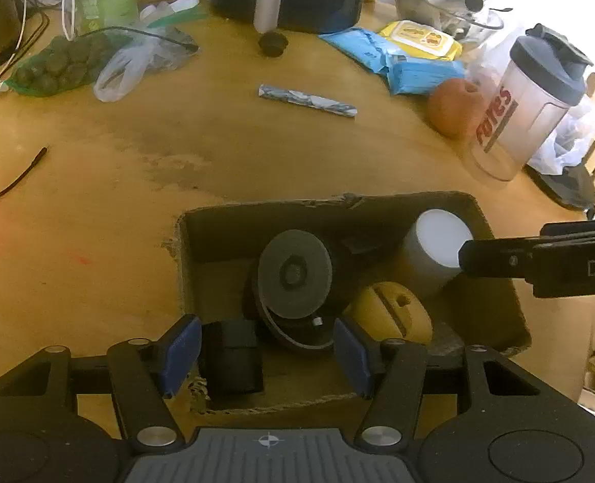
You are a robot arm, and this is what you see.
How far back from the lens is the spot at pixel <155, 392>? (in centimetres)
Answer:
It's roughly 7.3 cm from the lens.
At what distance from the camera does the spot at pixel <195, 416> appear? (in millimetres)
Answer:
The camera is 238 mm from the spot at pixel <195, 416>.
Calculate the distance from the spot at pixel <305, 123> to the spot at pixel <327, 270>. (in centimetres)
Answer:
Roughly 23.8 cm in a straight line.
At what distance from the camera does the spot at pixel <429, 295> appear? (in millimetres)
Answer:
Maybe 298 mm.
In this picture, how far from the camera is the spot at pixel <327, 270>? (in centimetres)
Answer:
It's about 22.9 cm away.
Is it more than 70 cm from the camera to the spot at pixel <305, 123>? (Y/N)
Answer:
N
